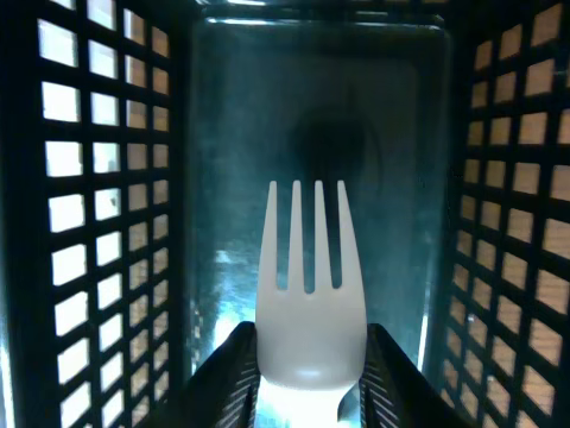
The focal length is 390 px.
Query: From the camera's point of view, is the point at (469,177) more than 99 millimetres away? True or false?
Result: True.
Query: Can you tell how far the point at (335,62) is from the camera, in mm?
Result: 144 millimetres.
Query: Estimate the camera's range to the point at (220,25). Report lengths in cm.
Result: 14.5 centimetres.
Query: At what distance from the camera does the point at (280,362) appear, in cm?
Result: 9.5 centimetres.
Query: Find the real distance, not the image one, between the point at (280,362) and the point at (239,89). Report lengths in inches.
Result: 4.0 inches.
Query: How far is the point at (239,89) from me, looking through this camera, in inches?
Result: 5.9 inches.
